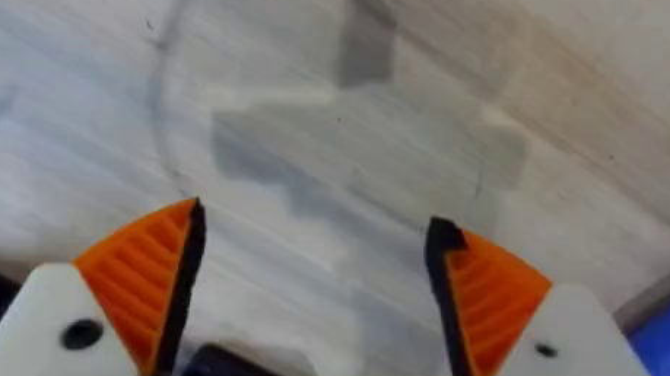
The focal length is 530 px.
<question>What is the depth value of pixel (x=311, y=51) in centimeters? A rough figure will do. Don't use digits.</question>
<answer>Twenty-nine centimetres.</answer>
<question>Depth to pixel (x=237, y=344), please. Use centimeters. A rough figure will do. Don't use digits.</question>
<answer>Thirty-eight centimetres.</answer>
<question>Estimate the camera's range to pixel (x=520, y=299). Use centimeters. A rough figure will do. Don't use digits.</question>
<answer>Seventeen centimetres.</answer>
